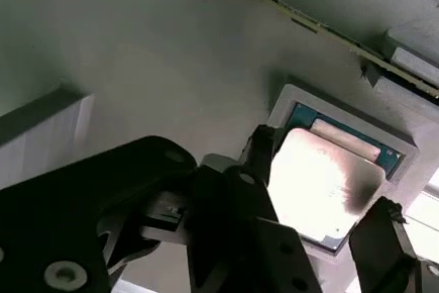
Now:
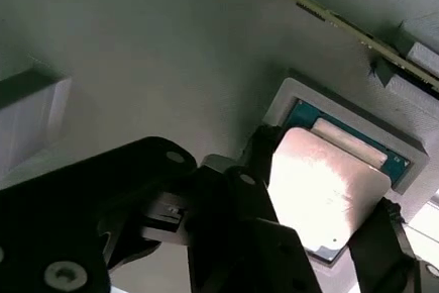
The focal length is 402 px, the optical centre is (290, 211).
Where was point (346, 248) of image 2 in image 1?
[348, 239]
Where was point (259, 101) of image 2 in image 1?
[263, 106]
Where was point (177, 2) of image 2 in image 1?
[186, 23]
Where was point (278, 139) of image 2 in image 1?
[279, 140]
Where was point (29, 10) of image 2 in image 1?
[57, 37]
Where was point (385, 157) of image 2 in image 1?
[378, 150]
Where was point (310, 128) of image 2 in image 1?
[309, 128]
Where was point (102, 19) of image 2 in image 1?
[120, 41]
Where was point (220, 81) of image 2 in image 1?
[227, 90]
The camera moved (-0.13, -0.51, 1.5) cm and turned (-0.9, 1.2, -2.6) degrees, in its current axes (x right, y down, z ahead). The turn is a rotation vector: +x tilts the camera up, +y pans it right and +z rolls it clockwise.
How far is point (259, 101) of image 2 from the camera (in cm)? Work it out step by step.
Same point in image 1: (263, 106)
Lens distortion: small
Corrected for the turn = (263, 106) rotated by (0.9, -1.2, 2.6) degrees = (259, 98)
Parallax in y = 98 - 101 = -3 px, too small to triangulate
Depth by eye ≈ 14.5 cm
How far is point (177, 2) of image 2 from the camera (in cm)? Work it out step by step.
Same point in image 1: (186, 23)
Lens distortion: small
Corrected for the turn = (186, 23) rotated by (0.9, -1.2, 2.6) degrees = (185, 9)
Parallax in x = 185 - 177 = 8 px, too small to triangulate
Depth by eye ≈ 12.8 cm
